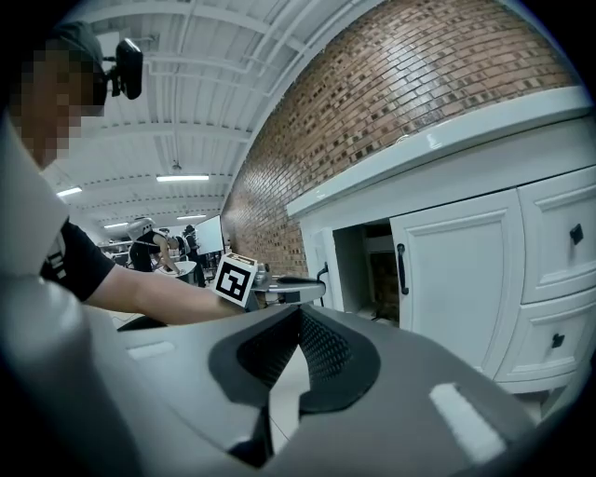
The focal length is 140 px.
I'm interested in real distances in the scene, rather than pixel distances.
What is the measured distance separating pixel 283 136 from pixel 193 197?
3529 mm

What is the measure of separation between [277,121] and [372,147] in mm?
1314

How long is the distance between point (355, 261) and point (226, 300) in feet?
2.06

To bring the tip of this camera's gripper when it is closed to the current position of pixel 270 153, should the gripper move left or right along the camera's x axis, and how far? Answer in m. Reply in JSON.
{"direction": "left", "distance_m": 0.351}

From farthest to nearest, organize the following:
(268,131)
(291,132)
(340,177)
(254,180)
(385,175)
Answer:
1. (254,180)
2. (268,131)
3. (291,132)
4. (340,177)
5. (385,175)

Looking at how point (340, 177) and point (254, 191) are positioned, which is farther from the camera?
point (254, 191)

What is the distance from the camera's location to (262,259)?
2.09m

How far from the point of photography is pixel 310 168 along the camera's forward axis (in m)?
1.08

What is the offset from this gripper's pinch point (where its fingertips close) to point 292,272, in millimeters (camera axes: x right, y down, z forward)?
(-62, 333, 1367)

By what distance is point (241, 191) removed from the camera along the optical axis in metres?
2.55

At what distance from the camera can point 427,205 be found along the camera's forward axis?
22.7 centimetres

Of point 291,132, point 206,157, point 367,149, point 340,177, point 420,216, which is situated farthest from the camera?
point 206,157

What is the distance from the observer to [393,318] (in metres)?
0.63

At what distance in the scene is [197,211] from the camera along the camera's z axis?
12.050 feet

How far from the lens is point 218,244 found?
289.1cm

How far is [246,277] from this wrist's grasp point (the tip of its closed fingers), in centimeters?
13.1

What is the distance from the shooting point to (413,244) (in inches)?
10.18

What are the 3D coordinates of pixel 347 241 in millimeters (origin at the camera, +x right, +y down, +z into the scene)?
(239, 26, 673)

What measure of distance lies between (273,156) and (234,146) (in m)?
1.35

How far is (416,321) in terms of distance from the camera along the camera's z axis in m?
0.25

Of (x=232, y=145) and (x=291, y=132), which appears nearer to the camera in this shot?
(x=291, y=132)

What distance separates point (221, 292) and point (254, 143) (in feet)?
7.91

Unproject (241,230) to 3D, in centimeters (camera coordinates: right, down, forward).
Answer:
(-118.2, -12.0, 276.0)

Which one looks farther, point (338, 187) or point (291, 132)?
point (291, 132)

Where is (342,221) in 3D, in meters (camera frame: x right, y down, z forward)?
(0.129, -0.046, 0.410)

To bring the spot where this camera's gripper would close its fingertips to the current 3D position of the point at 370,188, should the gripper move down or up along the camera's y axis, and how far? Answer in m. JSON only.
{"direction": "up", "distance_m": 0.175}

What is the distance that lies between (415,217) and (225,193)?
4.20 m
